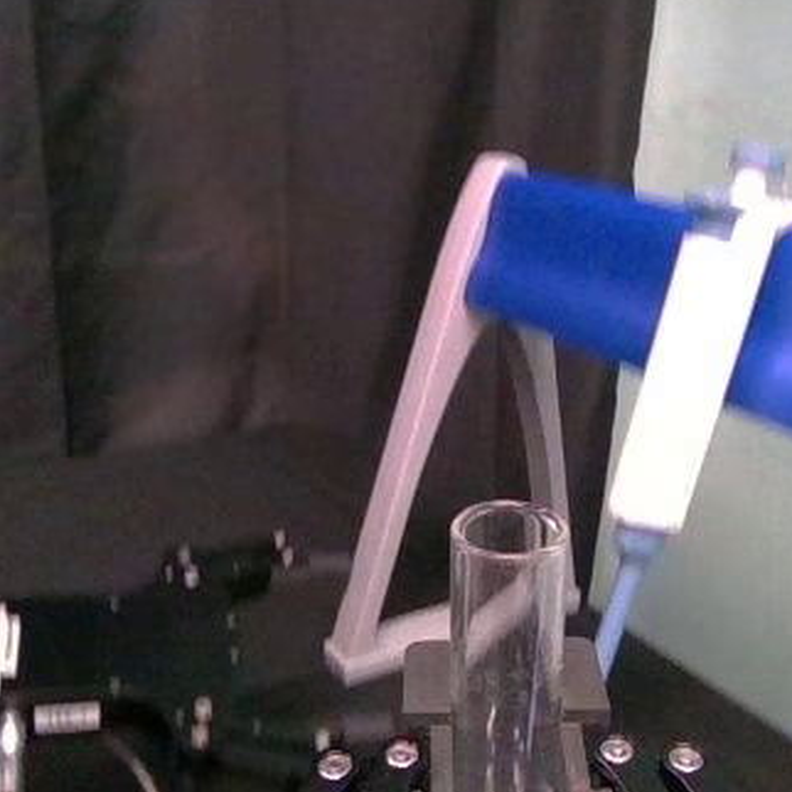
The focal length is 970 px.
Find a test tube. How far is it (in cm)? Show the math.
Position in the image: (495, 594)
Edge pixels: (453, 685), (559, 685)
Span in the image = 559 - 453 = 106 px
True span ≈ 1.5 cm
Depth = focal length · true span / span in the image = 970 · 1.5 / 106 = 13.7 cm
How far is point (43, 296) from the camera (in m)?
0.709
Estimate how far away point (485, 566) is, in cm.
13.6
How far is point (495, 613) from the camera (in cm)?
13.7
